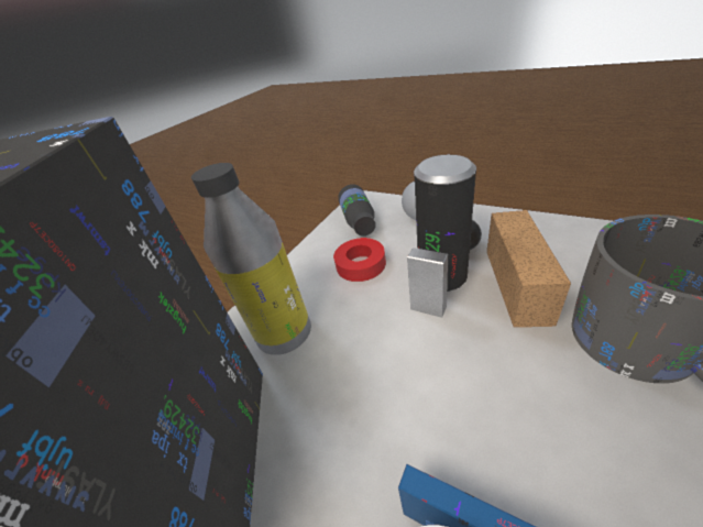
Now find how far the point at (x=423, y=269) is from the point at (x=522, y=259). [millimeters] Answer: 89
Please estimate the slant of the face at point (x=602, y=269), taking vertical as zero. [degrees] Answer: 0
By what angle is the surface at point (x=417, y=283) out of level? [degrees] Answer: 90
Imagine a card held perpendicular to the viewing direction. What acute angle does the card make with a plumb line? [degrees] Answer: 38
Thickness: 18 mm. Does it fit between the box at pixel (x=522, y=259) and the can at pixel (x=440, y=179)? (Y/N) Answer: Y
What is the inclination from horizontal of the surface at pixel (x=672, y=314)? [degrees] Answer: 89
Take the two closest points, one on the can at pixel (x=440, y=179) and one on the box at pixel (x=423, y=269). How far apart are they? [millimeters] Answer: 16
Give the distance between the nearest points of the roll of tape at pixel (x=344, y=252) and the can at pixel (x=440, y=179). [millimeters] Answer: 43
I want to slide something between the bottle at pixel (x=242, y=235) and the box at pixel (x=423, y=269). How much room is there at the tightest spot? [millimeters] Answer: 106
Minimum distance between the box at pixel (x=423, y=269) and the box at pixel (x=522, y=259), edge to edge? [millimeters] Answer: 57
